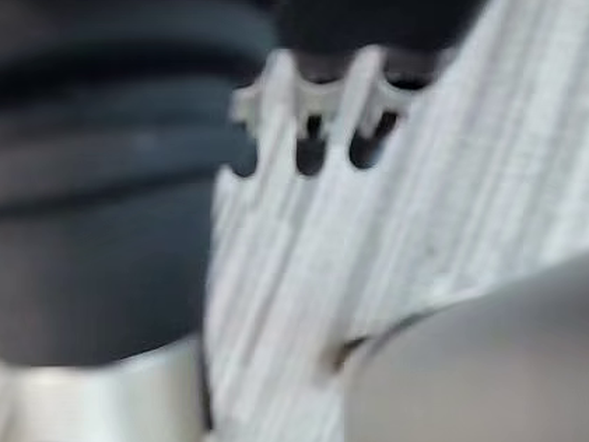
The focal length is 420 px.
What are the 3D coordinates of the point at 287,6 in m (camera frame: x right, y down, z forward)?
(-0.001, -0.033, 0.069)

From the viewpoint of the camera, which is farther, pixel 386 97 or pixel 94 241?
pixel 386 97

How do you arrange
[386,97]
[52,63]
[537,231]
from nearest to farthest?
[52,63] → [386,97] → [537,231]

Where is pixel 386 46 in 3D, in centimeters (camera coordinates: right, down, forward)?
(1.6, -3.1, 8.2)

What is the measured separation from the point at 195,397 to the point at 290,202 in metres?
0.625

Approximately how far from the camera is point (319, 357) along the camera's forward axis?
23.19 inches

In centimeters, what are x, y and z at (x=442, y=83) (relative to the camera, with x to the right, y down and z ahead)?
(20.6, -19.2, 65.4)

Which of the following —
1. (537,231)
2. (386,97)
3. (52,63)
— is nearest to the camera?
(52,63)

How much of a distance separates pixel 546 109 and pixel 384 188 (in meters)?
0.214

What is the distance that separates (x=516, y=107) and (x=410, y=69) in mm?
592

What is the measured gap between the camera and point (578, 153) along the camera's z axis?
0.567 m

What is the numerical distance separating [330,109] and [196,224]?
11.6cm

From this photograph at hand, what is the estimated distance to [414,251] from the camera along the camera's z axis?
0.593m

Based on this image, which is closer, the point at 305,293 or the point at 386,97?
the point at 386,97

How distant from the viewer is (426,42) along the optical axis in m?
0.081

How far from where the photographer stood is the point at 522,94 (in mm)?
612

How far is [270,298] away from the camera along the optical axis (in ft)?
2.106

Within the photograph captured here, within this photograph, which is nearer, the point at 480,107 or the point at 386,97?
the point at 386,97

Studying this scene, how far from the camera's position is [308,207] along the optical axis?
2.193 ft

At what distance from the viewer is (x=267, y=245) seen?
2.206 ft

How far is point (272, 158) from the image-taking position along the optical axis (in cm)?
71.9

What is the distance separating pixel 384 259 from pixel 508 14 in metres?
0.377

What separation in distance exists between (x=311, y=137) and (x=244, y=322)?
0.497 metres
